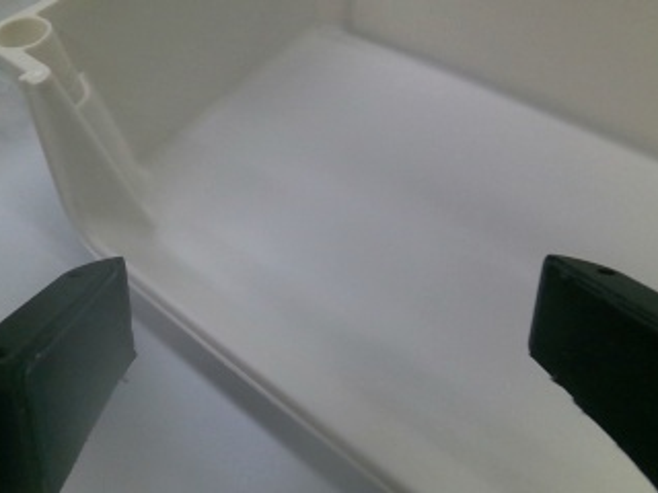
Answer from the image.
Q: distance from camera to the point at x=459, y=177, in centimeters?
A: About 20.5 cm.
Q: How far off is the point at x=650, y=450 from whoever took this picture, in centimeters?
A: 7.2 cm.
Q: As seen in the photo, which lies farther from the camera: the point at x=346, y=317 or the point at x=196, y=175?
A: I think the point at x=196, y=175.
